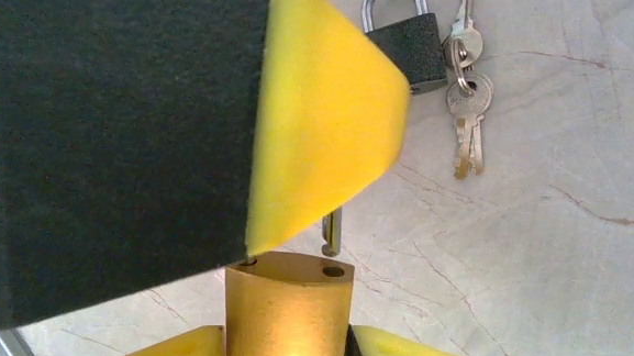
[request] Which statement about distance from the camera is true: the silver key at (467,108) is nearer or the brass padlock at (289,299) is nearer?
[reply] the brass padlock is nearer
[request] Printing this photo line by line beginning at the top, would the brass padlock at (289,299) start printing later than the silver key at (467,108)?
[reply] yes
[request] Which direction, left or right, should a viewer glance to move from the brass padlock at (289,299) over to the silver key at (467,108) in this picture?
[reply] right
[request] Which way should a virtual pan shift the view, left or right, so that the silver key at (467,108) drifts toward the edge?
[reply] left
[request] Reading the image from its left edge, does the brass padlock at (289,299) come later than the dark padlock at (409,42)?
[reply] no
